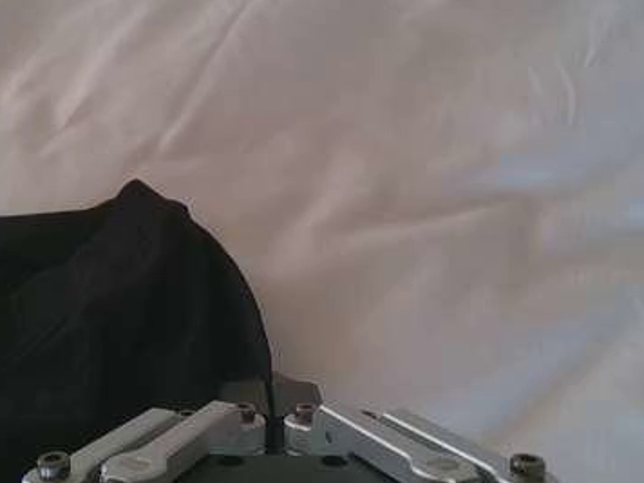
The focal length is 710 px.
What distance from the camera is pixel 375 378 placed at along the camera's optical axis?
25.4 centimetres

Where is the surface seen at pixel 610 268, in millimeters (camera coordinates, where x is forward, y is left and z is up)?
(285, -109, -10)

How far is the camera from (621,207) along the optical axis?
1.006 ft

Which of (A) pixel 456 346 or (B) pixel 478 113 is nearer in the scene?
(A) pixel 456 346

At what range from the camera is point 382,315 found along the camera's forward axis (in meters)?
0.269

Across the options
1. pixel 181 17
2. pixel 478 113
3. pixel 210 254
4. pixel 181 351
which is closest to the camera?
pixel 181 351

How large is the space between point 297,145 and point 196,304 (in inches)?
4.14

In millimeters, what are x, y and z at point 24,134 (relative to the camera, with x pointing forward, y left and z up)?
(338, 149, 54)

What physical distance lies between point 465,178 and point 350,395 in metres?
0.115

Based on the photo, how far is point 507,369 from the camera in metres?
0.256

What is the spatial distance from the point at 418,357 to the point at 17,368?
14.2 centimetres

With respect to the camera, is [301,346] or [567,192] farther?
[567,192]

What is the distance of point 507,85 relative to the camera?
35.4 centimetres

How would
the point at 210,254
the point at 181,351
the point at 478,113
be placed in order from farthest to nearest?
1. the point at 478,113
2. the point at 210,254
3. the point at 181,351

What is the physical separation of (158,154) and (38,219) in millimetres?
64

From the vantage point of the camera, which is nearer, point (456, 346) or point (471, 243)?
point (456, 346)

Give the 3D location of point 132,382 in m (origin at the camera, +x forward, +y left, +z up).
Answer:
(0.234, 0.064, -0.048)

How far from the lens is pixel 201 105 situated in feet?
1.126

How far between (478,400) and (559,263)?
0.228 ft

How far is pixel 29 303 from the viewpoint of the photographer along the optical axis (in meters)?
0.256

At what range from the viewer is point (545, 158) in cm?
32.4

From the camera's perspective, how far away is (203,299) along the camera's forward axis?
253 mm
